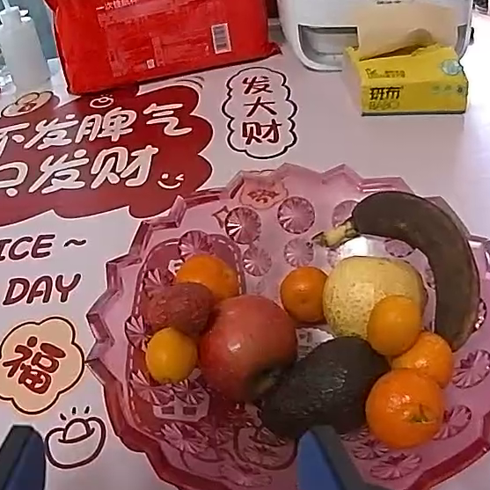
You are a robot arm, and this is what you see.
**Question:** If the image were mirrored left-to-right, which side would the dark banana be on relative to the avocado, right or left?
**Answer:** left

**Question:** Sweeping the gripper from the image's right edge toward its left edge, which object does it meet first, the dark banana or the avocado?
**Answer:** the dark banana

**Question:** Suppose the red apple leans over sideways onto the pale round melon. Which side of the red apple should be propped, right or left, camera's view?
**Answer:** right

